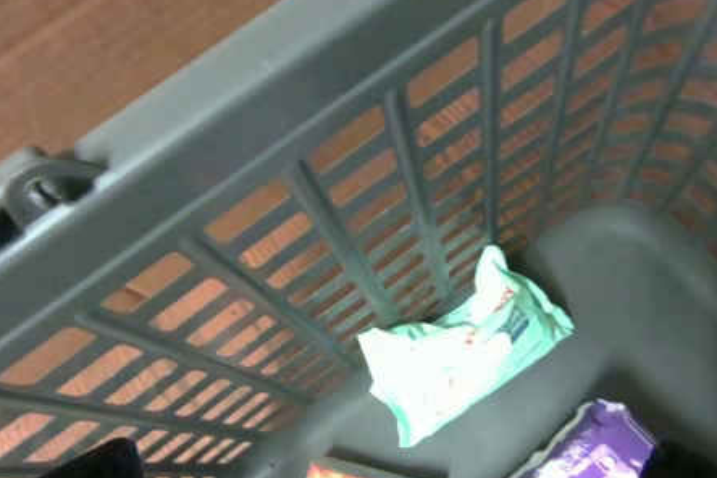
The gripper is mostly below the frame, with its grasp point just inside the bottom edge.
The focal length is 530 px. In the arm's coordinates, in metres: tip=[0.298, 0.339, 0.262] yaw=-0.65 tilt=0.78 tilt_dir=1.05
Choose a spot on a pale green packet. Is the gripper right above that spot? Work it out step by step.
Pale green packet: at (440, 364)
Going straight down, the gripper lands at: (434, 459)
Gap right in the picture ≈ 0.006 m
Gap up in the picture ≈ 0.051 m
Picture right, in the arm's axes = (cos(yaw), sin(yaw)) = (cos(-0.65), sin(-0.65)) = (0.796, -0.605)
Picture up, in the arm's axes = (-sin(yaw), cos(yaw)) = (0.605, 0.796)
Move = gap right × picture right + gap up × picture up = 0.006 × (0.796, -0.605) + 0.051 × (0.605, 0.796) = (0.036, 0.037) m
Goal = tip + move = (0.298, 0.339) + (0.036, 0.037) = (0.334, 0.376) m
Length of the move = √(0.036² + 0.037²) = 0.052 m
Lined up (within 0.02 m)? 0.052 ≥ 0.02, so no
